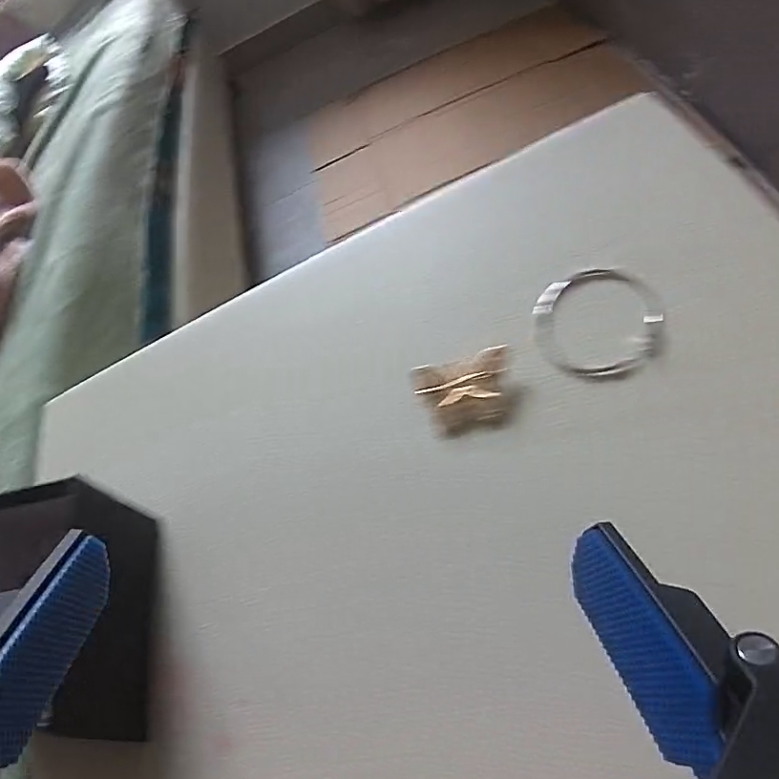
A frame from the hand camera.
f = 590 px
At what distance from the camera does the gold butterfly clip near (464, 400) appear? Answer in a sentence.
That's 23.6 cm.
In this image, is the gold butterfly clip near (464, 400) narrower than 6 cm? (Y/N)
Y.
